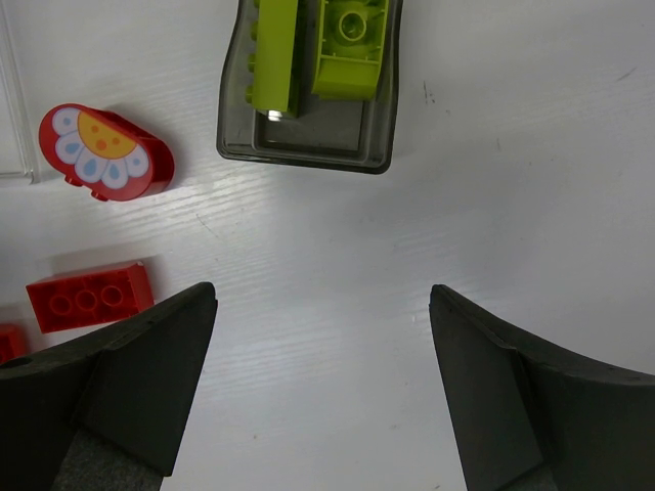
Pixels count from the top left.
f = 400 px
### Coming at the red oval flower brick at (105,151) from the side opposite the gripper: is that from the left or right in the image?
left

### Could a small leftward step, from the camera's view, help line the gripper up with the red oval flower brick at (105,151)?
yes

